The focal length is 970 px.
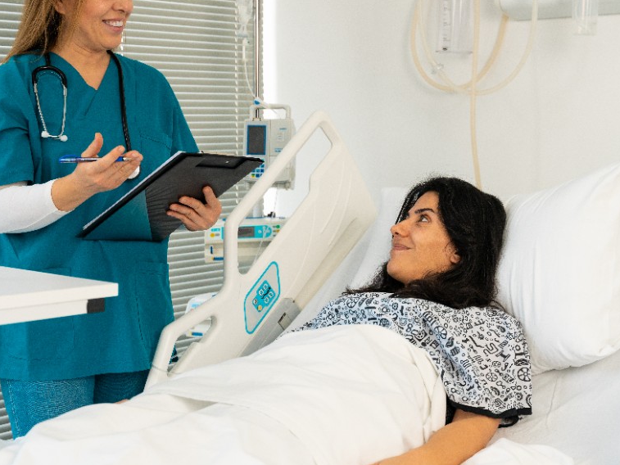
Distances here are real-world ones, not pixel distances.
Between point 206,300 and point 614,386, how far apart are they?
41.1 inches

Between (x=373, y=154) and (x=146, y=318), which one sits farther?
(x=373, y=154)

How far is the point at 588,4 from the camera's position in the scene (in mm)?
2480

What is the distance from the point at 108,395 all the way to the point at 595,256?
1.13 m

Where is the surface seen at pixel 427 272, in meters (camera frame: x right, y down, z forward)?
(0.25, 0.08, 2.08)

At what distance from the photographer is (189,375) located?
176 centimetres

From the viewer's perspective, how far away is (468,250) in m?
2.08

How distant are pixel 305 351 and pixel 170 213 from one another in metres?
0.53

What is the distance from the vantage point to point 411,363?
181cm

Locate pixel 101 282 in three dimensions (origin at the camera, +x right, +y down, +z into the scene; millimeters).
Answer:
(-351, 85, 1626)

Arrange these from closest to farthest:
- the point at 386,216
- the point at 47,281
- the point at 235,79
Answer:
the point at 47,281 → the point at 386,216 → the point at 235,79

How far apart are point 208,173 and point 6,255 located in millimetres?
521

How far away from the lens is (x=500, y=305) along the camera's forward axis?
206cm

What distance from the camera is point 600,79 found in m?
2.64

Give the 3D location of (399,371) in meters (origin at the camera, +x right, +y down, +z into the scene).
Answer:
(0.16, 0.25, 1.77)

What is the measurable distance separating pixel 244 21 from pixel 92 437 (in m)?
1.90

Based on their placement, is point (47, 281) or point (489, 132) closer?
point (47, 281)

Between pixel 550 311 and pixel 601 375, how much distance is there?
164mm

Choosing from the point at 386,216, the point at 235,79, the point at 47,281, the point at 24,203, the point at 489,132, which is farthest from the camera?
the point at 235,79

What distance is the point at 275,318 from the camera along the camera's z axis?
2.33 m

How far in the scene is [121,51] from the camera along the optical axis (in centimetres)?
307

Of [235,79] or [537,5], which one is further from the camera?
[235,79]

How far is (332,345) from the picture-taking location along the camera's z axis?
177 centimetres
